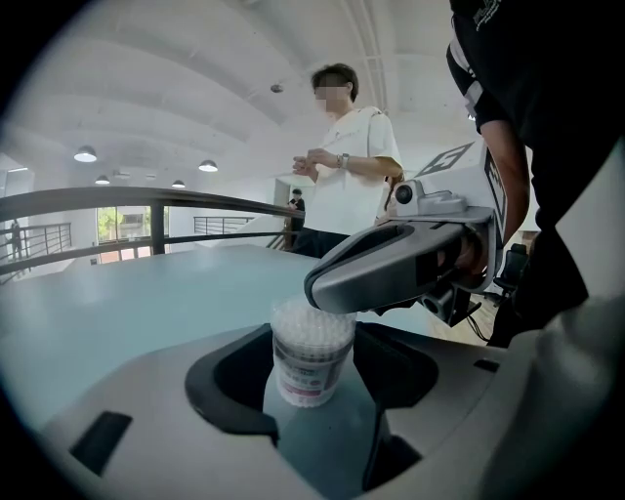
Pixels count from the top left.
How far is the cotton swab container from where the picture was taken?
0.07 m.
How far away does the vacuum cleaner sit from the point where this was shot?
Not visible.
